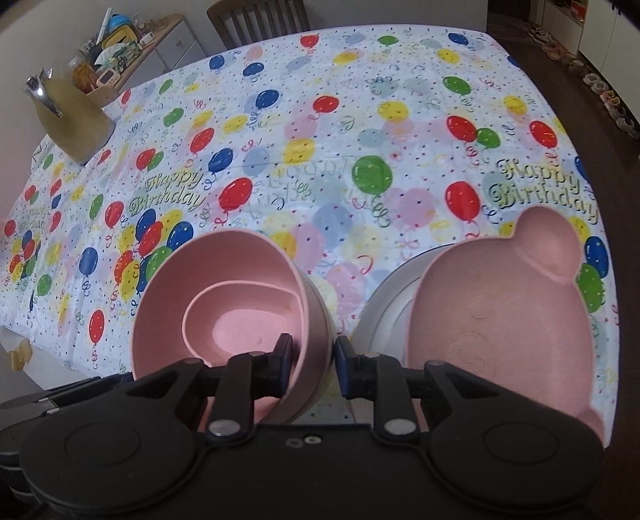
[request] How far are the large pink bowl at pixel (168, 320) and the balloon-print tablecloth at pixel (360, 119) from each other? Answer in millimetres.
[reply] about 329 millimeters
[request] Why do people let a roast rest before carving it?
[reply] Resting lets the juices settle back into the meat, so less runs out when it's cut.
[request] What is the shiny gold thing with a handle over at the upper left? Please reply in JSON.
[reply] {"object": "jug"}
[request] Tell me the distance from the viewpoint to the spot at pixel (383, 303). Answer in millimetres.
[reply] about 235 millimeters
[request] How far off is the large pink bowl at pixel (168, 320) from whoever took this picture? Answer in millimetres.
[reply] about 154 millimeters
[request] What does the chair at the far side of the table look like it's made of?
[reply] The chair looks like it's made of dark wood.
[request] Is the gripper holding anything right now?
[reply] No, the black gripper's jaws are open and don't appear to be holding anything.
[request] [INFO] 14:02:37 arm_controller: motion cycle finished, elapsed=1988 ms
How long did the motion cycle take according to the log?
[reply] The log says the motion cycle took 1988 ms.
